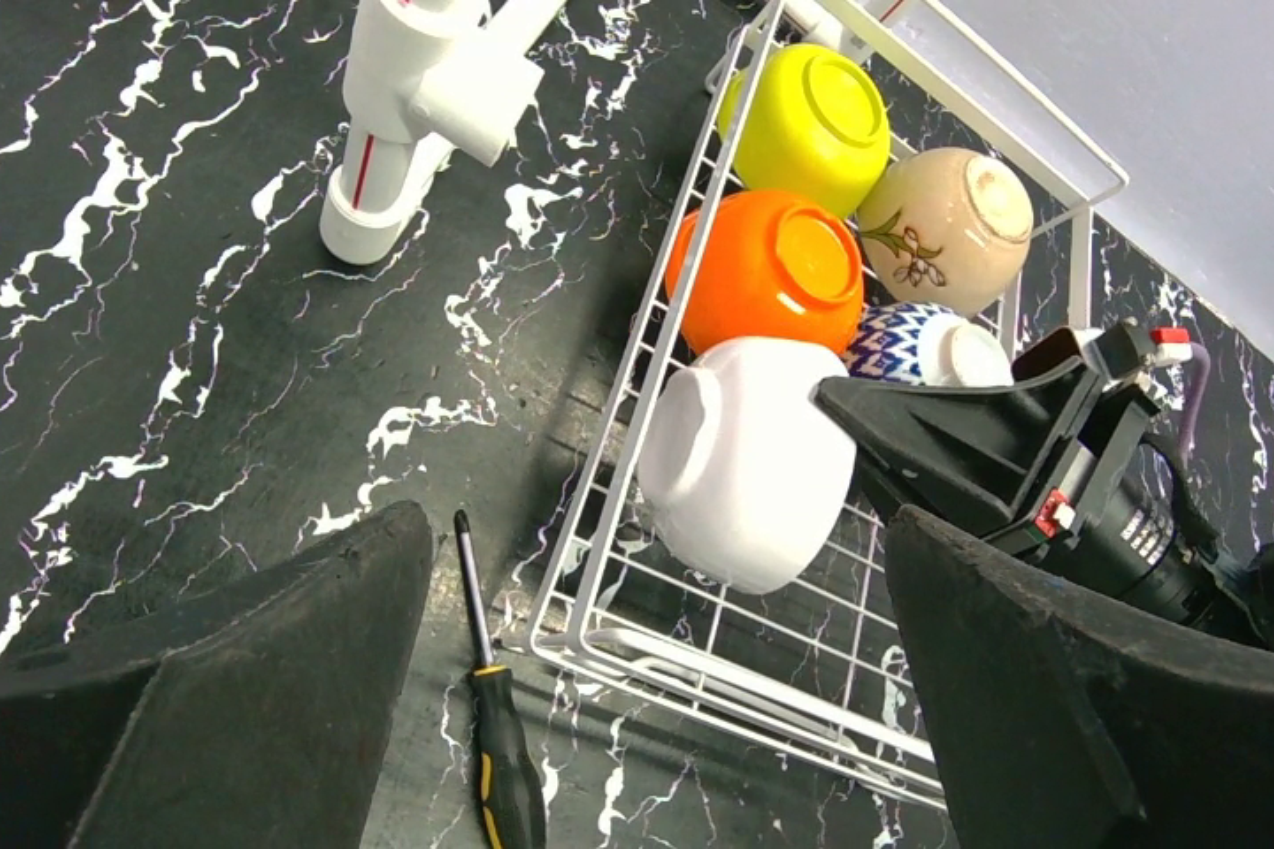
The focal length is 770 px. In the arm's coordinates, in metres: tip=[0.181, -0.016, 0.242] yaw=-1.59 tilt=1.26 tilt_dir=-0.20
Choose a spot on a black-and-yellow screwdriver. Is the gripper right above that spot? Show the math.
Black-and-yellow screwdriver: at (506, 768)
Where the gripper would land: (411, 619)
Gap right in the picture ≈ 0.041 m
Gap up in the picture ≈ -0.061 m
Picture right, in the arm's axes = (cos(yaw), sin(yaw)) = (cos(-1.59), sin(-1.59)) = (-0.019, -1.000)
Picture up, in the arm's axes = (-sin(yaw), cos(yaw)) = (1.000, -0.019)
Move = gap right · picture right + gap up · picture up = 0.041 · (-0.019, -1.000) + (-0.061) · (1.000, -0.019) = (-0.062, -0.040) m
Goal = tip + move = (0.181, -0.016) + (-0.062, -0.040) = (0.119, -0.056) m
Distance to move = √((-0.062)² + (-0.040)²) = 0.074 m
Lined up (within 0.02 m)? 0.074 ≥ 0.02, so no
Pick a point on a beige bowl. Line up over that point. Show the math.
Beige bowl: at (943, 211)
Where the gripper would land: (411, 619)
Gap right in the picture ≈ 0.259 m
Gap up in the picture ≈ 0.240 m
Picture right, in the arm's axes = (cos(yaw), sin(yaw)) = (cos(-1.59), sin(-1.59)) = (-0.019, -1.000)
Picture up, in the arm's axes = (-sin(yaw), cos(yaw)) = (1.000, -0.019)
Move = gap right · picture right + gap up · picture up = 0.259 · (-0.019, -1.000) + 0.240 · (1.000, -0.019) = (0.235, -0.264) m
Goal = tip + move = (0.181, -0.016) + (0.235, -0.264) = (0.416, -0.280) m
Distance to move = √(0.235² + (-0.264)²) = 0.353 m
Already lined up (within 0.02 m)? 0.353 ≥ 0.02, so no
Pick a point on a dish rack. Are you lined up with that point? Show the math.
Dish rack: at (828, 664)
Where the gripper would land: (411, 619)
Gap right in the picture ≈ 0.235 m
Gap up in the picture ≈ -0.014 m
Picture right, in the arm's axes = (cos(yaw), sin(yaw)) = (cos(-1.59), sin(-1.59)) = (-0.019, -1.000)
Picture up, in the arm's axes = (-sin(yaw), cos(yaw)) = (1.000, -0.019)
Move = gap right · picture right + gap up · picture up = 0.235 · (-0.019, -1.000) + (-0.014) · (1.000, -0.019) = (-0.018, -0.235) m
Goal = tip + move = (0.181, -0.016) + (-0.018, -0.235) = (0.163, -0.251) m
Distance to move = √((-0.018)² + (-0.235)²) = 0.236 m
Lined up (within 0.02 m)? 0.236 ≥ 0.02, so no
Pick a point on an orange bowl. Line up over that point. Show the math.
Orange bowl: at (777, 287)
Where the gripper would land: (411, 619)
Gap right in the picture ≈ 0.136 m
Gap up in the picture ≈ 0.157 m
Picture right, in the arm's axes = (cos(yaw), sin(yaw)) = (cos(-1.59), sin(-1.59)) = (-0.019, -1.000)
Picture up, in the arm's axes = (-sin(yaw), cos(yaw)) = (1.000, -0.019)
Move = gap right · picture right + gap up · picture up = 0.136 · (-0.019, -1.000) + 0.157 · (1.000, -0.019) = (0.154, -0.139) m
Goal = tip + move = (0.181, -0.016) + (0.154, -0.139) = (0.335, -0.155) m
Distance to move = √(0.154² + (-0.139)²) = 0.207 m
Already lined up (within 0.02 m)? 0.207 ≥ 0.02, so no
